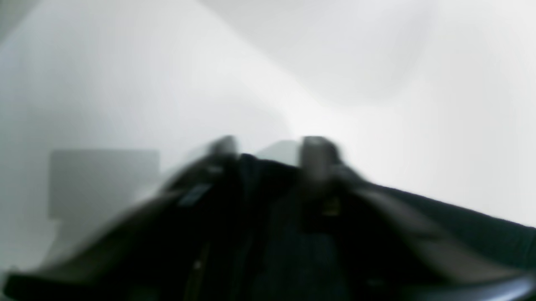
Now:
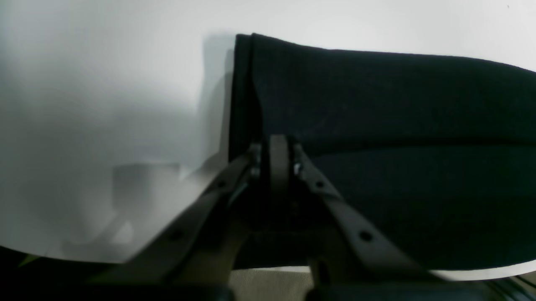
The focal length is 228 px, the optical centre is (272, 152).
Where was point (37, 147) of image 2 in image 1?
out of view
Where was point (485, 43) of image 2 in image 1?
out of view
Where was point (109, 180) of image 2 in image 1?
out of view
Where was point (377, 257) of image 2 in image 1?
on the gripper
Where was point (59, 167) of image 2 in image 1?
out of view
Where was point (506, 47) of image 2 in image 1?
out of view
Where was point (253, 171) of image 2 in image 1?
on the gripper
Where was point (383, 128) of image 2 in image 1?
out of view
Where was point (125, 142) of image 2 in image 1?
out of view
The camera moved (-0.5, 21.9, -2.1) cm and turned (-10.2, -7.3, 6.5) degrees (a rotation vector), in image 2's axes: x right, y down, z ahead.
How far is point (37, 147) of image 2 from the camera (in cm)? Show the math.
In image 1: out of view, so can't triangulate
Estimated depth ≈ 17.3 cm
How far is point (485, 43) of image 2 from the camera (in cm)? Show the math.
In image 1: out of view, so can't triangulate
Estimated depth ≈ 16.4 cm
